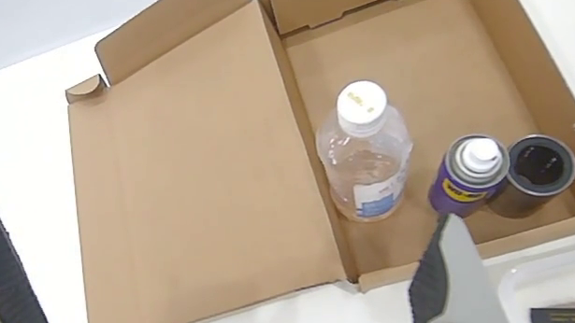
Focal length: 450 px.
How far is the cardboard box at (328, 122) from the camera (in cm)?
44.5
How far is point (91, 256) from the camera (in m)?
0.489
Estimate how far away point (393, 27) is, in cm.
48.4
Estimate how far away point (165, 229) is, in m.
0.459
